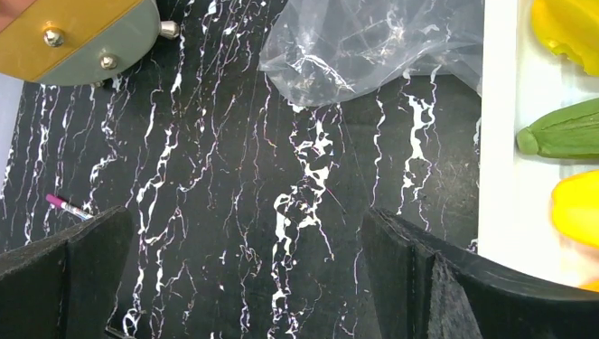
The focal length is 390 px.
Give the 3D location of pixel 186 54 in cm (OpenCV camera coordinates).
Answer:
(-15.4, -15.6, 52.1)

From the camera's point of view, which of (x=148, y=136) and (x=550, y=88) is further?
(x=148, y=136)

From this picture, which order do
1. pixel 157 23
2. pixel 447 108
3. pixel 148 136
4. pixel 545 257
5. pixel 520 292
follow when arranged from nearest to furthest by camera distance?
pixel 520 292 → pixel 545 257 → pixel 447 108 → pixel 157 23 → pixel 148 136

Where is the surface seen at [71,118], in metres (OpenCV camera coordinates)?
(-0.370, -0.082, 0.605)

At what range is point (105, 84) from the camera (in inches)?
22.94

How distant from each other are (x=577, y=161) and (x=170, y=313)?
1.465 feet

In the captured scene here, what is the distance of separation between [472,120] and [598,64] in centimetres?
9.5

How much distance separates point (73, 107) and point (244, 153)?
0.35 metres

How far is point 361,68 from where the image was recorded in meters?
0.41

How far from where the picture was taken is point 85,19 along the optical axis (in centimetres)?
42.8

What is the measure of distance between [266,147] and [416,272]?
1.178 feet

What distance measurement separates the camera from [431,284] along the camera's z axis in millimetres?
93

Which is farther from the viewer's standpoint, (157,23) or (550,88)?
(157,23)

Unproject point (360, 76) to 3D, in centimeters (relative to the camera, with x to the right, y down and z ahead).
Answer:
(6.3, -9.7, 41.5)

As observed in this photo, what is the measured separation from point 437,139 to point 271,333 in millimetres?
259

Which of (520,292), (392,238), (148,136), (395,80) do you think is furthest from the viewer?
(148,136)

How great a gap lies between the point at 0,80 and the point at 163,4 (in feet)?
1.25

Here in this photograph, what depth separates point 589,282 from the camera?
29.7cm

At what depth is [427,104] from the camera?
1.260 feet

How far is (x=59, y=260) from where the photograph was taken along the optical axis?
0.297ft

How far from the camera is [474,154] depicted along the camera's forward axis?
0.36m

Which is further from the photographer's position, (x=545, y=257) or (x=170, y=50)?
(x=170, y=50)

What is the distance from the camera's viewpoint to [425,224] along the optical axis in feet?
1.21
